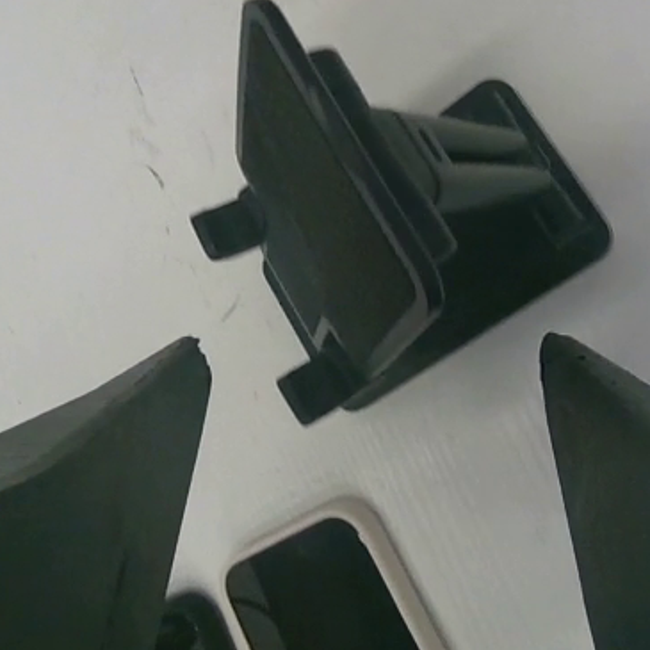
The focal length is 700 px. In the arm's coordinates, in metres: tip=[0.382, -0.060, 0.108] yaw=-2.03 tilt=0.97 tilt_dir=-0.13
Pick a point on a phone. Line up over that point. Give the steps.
Phone: at (330, 613)
Spot straight below the gripper: (375, 352)
Gap right in the image ≈ -0.062 m
Gap up in the image ≈ -0.105 m
Image right, in the arm's axes = (cos(yaw), sin(yaw)) = (cos(-2.03), sin(-2.03)) = (-0.443, -0.896)
Image up, in the arm's axes = (-sin(yaw), cos(yaw)) = (0.896, -0.443)
Move = gap right * image right + gap up * image up = -0.062 * (-0.443, -0.896) + (-0.105) * (0.896, -0.443) = (-0.067, 0.102) m
Target = tip + move = (0.382, -0.060) + (-0.067, 0.102) = (0.315, 0.042) m
Distance to move = sqrt((-0.067)^2 + 0.102^2) = 0.122 m
Lined up before the move (within 0.02 m)? 0.122 >= 0.02, so no
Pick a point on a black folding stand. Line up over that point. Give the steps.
Black folding stand: at (408, 230)
Spot straight below the gripper: (375, 352)
Gap right in the image ≈ 0.018 m
Gap up in the image ≈ 0.025 m
Image right, in the arm's axes = (cos(yaw), sin(yaw)) = (cos(-2.03), sin(-2.03)) = (-0.443, -0.896)
Image up, in the arm's axes = (-sin(yaw), cos(yaw)) = (0.896, -0.443)
Move = gap right * image right + gap up * image up = 0.018 * (-0.443, -0.896) + 0.025 * (0.896, -0.443) = (0.014, -0.027) m
Target = tip + move = (0.382, -0.060) + (0.014, -0.027) = (0.396, -0.087) m
Distance to move = sqrt(0.014^2 + (-0.027)^2) = 0.030 m
Lined up before the move (within 0.02 m)? 0.030 >= 0.02, so no
